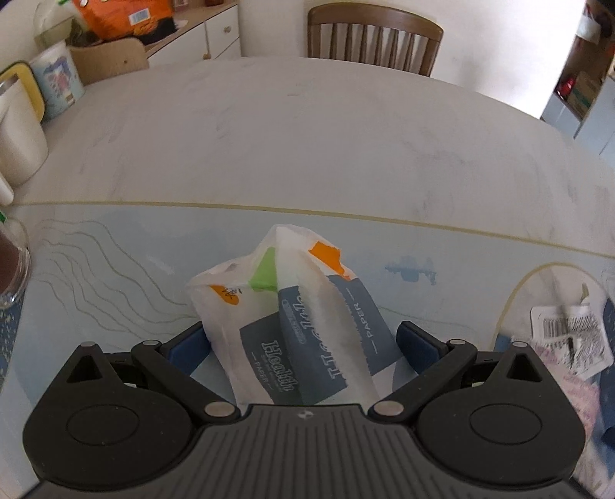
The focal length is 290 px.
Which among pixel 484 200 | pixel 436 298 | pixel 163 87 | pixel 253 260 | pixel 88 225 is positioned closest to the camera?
pixel 253 260

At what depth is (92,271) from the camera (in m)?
0.171

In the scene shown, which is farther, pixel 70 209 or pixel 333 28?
pixel 333 28

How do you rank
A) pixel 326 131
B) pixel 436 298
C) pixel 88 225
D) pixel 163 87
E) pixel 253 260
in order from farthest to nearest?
pixel 163 87
pixel 326 131
pixel 88 225
pixel 436 298
pixel 253 260

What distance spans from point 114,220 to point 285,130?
0.568 ft

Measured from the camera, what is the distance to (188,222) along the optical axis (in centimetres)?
19.5

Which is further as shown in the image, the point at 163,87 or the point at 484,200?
the point at 163,87

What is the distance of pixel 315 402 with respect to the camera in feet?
0.319

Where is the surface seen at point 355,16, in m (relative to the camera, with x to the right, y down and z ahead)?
(0.158, -0.738, 0.648)

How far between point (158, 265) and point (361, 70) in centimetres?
36.5

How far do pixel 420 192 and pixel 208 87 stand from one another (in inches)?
11.25

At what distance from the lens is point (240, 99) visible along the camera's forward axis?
0.942 ft

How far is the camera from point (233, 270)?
127 millimetres

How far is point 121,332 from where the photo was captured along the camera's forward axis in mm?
150

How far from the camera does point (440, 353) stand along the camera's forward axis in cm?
9.2

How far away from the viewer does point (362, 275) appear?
0.581 feet

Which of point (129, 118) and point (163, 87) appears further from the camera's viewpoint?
point (163, 87)

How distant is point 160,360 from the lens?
78 millimetres

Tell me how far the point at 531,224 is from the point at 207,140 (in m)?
0.319

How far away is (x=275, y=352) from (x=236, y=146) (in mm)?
197

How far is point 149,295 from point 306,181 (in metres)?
0.141

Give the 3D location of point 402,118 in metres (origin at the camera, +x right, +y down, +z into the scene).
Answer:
(0.107, -0.151, 0.277)

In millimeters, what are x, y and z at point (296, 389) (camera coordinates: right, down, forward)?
(-3, 53, 105)
